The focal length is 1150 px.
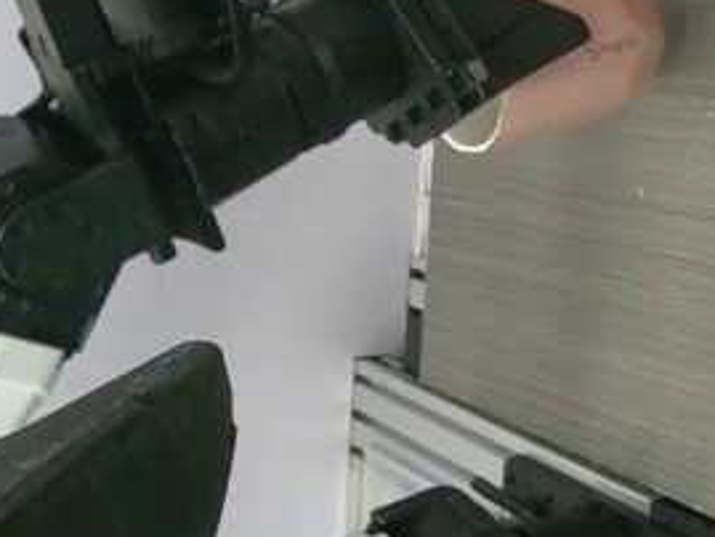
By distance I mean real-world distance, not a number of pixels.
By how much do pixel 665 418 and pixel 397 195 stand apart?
0.341 metres

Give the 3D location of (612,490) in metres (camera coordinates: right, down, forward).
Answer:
(0.152, 0.131, 0.668)

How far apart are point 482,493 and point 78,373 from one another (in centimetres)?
28.6

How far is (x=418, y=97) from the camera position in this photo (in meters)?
0.489

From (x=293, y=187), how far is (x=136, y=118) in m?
0.454

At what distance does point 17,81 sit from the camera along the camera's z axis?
780 mm

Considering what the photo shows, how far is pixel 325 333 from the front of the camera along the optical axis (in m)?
0.922

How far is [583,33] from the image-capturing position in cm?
53.3

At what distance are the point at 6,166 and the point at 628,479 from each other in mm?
402

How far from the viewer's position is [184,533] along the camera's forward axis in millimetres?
138

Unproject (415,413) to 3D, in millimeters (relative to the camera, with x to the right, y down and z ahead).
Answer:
(47, 107, 861)

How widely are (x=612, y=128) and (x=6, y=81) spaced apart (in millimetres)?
385

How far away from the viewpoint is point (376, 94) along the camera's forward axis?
47.8 cm

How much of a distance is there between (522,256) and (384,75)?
291 millimetres

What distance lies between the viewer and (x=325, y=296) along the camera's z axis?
0.915m

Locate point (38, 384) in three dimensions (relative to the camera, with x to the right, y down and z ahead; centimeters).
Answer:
(-10.9, 4.0, 43.6)

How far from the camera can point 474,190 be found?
786 millimetres

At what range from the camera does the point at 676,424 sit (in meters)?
0.625
